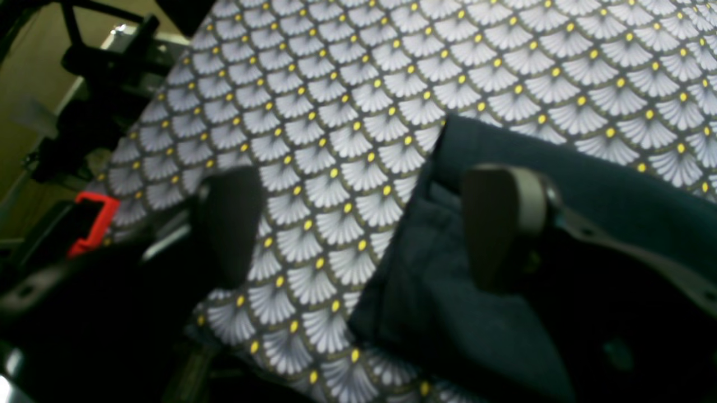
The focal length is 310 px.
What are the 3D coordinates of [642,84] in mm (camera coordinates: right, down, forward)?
(184, -79, 198)

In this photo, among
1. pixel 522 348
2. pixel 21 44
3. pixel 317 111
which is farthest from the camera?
pixel 21 44

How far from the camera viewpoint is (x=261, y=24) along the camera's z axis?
11.03 inches

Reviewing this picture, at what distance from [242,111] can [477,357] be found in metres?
0.239

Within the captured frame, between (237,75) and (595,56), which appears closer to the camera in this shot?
(595,56)

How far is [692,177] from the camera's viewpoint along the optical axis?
0.173 m

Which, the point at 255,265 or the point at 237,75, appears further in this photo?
the point at 237,75

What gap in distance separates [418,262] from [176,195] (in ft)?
0.619

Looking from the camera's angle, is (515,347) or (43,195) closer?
(515,347)

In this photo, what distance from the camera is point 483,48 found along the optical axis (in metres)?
0.231

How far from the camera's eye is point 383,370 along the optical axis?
16.6 centimetres

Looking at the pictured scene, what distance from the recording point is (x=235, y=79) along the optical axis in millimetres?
261

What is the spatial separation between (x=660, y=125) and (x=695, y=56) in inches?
2.47

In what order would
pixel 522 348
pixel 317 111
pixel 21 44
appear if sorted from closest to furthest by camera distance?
pixel 522 348, pixel 317 111, pixel 21 44

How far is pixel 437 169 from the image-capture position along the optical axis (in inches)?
6.91

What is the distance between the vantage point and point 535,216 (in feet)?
0.221

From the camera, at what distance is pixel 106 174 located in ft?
0.819

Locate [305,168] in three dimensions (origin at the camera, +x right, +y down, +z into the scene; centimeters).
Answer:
(-4.3, -2.7, 22.1)

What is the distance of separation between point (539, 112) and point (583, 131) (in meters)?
0.029

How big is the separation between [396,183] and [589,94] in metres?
0.143

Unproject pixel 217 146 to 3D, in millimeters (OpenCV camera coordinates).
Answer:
(-117, -46, 240)

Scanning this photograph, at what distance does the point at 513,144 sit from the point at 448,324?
0.345 feet

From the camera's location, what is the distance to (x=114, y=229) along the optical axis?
230 mm
